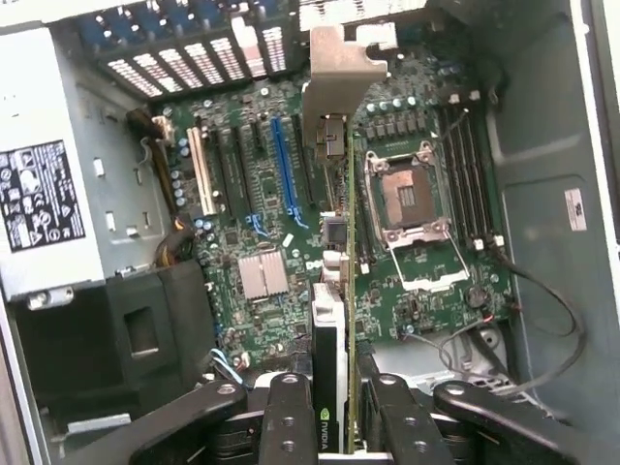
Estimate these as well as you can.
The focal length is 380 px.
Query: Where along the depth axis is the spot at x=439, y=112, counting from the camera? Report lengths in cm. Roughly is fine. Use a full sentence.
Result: The distance between the lens and the spot at x=439, y=112 is 38 centimetres.
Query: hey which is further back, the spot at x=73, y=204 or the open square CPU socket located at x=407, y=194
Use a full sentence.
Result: Of the spot at x=73, y=204 and the open square CPU socket located at x=407, y=194, the one sitting further away is the open square CPU socket located at x=407, y=194.
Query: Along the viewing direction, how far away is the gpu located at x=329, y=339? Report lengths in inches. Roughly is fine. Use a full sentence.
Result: The estimated depth of the gpu located at x=329, y=339 from the camera is 5 inches.
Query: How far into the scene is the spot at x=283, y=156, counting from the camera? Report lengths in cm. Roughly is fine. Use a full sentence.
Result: The estimated depth of the spot at x=283, y=156 from the camera is 38 centimetres.
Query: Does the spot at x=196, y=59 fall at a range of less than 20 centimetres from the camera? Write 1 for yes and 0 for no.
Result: 0
